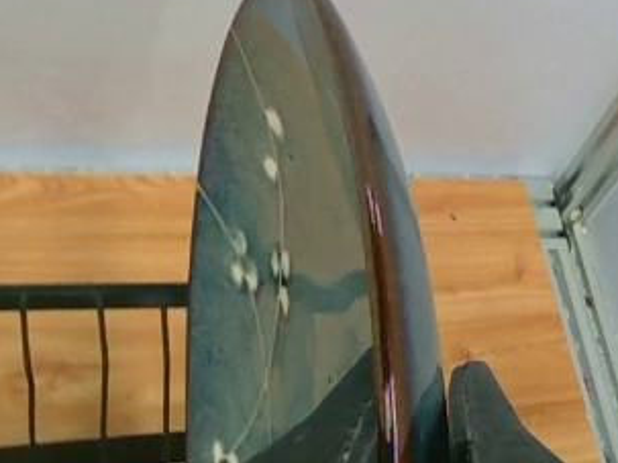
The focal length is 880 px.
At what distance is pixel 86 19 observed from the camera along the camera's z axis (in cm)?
54.0

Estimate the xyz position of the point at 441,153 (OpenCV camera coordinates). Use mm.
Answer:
(107, -62, 692)

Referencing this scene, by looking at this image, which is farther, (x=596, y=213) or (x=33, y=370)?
(x=596, y=213)

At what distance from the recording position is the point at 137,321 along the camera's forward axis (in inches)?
23.25

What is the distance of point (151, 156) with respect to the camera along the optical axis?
649 millimetres

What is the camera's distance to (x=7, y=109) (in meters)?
0.600

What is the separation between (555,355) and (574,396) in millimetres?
34

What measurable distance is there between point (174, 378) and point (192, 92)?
0.187 meters

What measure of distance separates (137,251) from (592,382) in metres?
0.350

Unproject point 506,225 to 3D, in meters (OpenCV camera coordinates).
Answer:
(0.159, -0.005, 0.687)

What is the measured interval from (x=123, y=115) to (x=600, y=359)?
39.8 cm

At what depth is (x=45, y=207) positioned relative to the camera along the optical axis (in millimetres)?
625

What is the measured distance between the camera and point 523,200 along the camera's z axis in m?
0.702

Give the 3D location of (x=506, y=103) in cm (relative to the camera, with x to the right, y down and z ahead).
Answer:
(14.8, -9.6, 64.1)

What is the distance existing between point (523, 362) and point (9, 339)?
342 millimetres

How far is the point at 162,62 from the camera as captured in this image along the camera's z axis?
576mm

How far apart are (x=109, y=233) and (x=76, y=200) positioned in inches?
1.31

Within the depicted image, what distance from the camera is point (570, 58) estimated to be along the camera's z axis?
1.984ft

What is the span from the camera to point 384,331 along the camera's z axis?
119 mm

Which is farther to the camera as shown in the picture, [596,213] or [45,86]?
[596,213]
